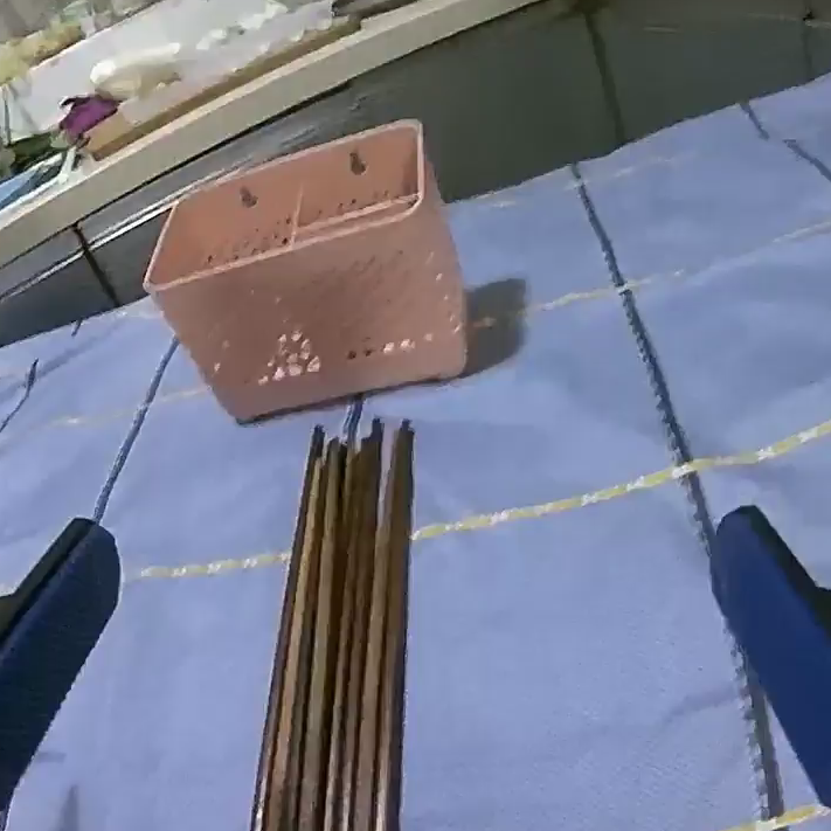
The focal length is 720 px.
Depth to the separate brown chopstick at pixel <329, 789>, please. Approximately 225 mm.
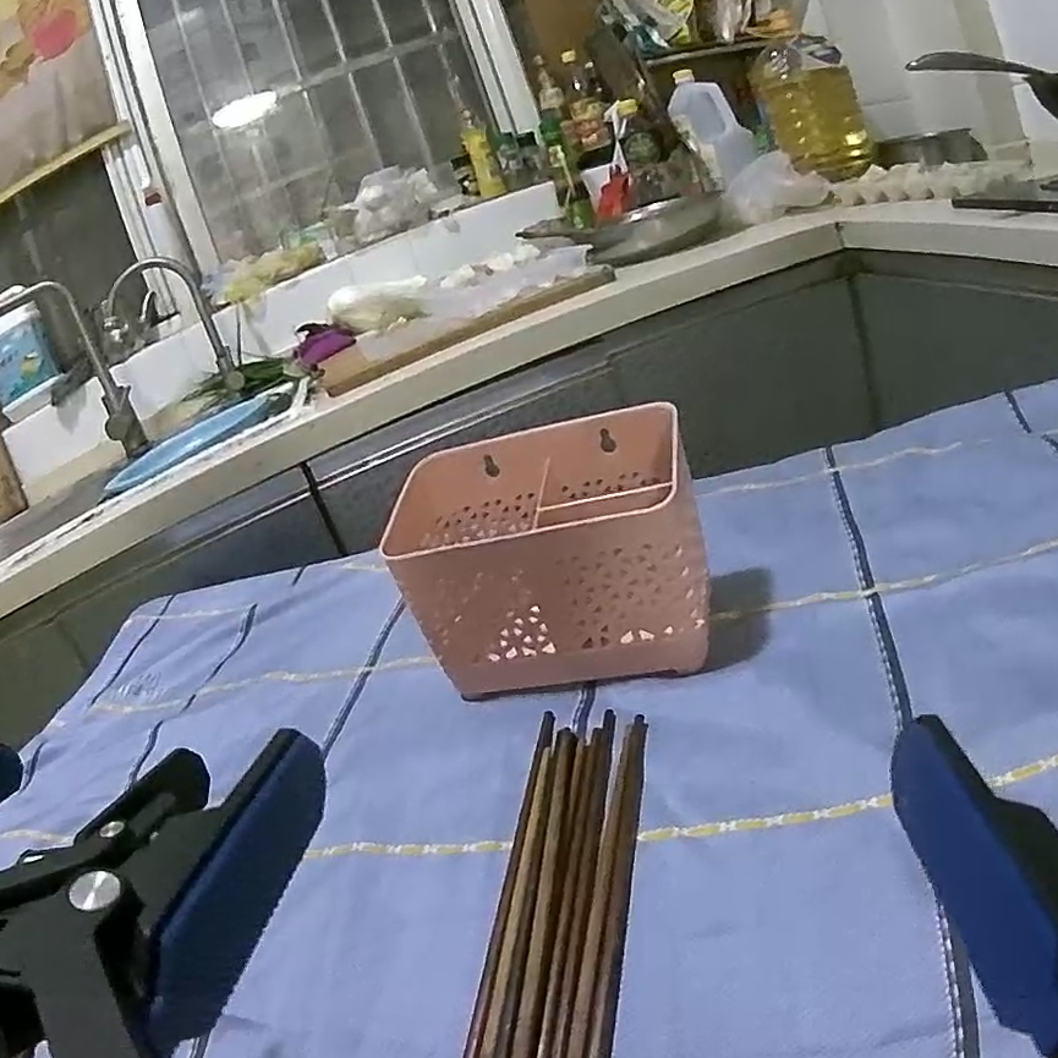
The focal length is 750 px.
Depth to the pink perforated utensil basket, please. Approximately 372 mm.
